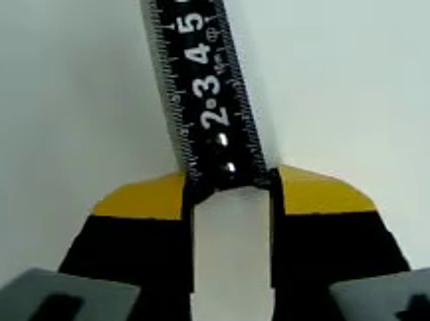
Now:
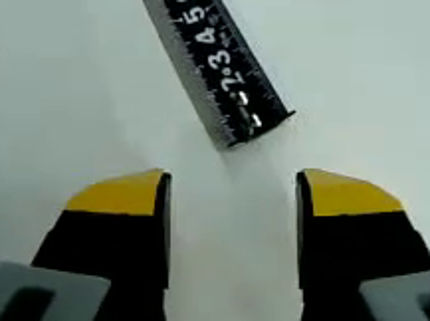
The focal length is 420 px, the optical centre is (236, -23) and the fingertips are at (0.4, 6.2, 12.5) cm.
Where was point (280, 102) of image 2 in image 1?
[252, 123]
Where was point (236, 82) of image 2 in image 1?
[211, 88]
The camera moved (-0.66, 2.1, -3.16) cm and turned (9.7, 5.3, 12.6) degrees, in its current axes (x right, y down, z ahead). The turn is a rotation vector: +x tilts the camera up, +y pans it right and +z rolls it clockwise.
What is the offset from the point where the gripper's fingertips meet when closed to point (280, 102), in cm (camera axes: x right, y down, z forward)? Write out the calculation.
Same point in image 1: (252, 123)
Lens distortion: small
With the camera's turn undone = (252, 123) rotated by (-9.7, -5.3, -12.6) degrees = (255, 204)
Shift in y = 204 - 102 = 102 px
Pixels from centre = 204 - (-23) = 227 px
Depth = (focal length * move down - pixels from centre * move ahead) / shift = (420 * 2.1 - 227 * (-3.16)) / 102 = (882 - (-717.32)) / 102 = 1599.32 / 102 = 15.7 cm
Right of the camera = (x - centre x) * depth / focal length = (280 - 236) * 15.7 / 420 = 1.6 cm
Down from the camera = (y - centre y) * depth / focal length = (102 - (-23)) * 15.7 / 420 = 4.7 cm
Offset = (right, down, depth) - fingertips = (1.6, 4.7, 15.7) - (0.4, 6.2, 12.5) = (1.2, -1.5, 3.2) cm
Between the fingers? no
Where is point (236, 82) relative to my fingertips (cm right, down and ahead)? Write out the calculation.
Same point in image 1: (211, 88)
Lens distortion: small
With the camera's turn undone = (211, 88) rotated by (-9.7, -5.3, -12.6) degrees = (204, 177)
Shift in y = 177 - 82 = 95 px
Pixels from centre = 177 - (-23) = 200 px
Depth = (focal length * move down - pixels from centre * move ahead) / shift = (420 * 2.1 - 200 * (-3.16)) / 95 = (882 - (-632)) / 95 = 1514 / 95 = 15.9 cm
Right of the camera = (x - centre x) * depth / focal length = (236 - 236) * 15.9 / 420 = 0.0 cm
Down from the camera = (y - centre y) * depth / focal length = (82 - (-23)) * 15.9 / 420 = 4.0 cm
Offset = (right, down, depth) - fingertips = (0.0, 4.0, 15.9) - (0.4, 6.2, 12.5) = (-0.4, -2.2, 3.4) cm
Between the fingers? no
